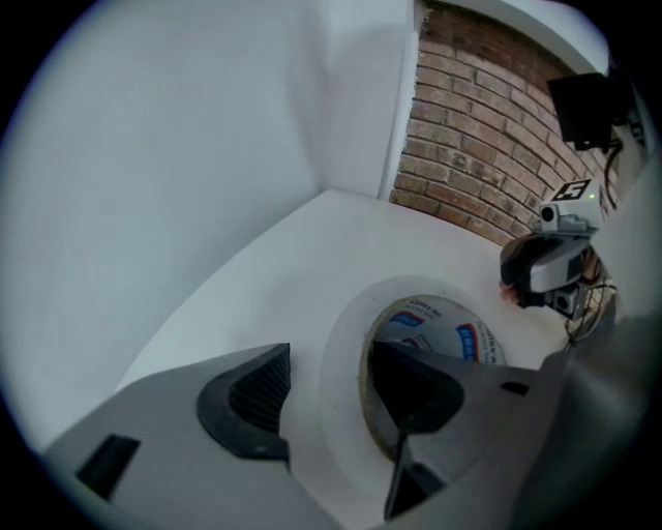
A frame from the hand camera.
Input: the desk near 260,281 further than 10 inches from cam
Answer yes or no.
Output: no
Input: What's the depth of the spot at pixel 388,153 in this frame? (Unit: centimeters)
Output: 30.2 centimeters
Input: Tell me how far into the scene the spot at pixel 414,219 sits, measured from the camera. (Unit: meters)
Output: 0.323 meters
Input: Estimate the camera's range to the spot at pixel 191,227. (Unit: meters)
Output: 0.139 meters
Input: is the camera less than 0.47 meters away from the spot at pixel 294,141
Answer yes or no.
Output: yes
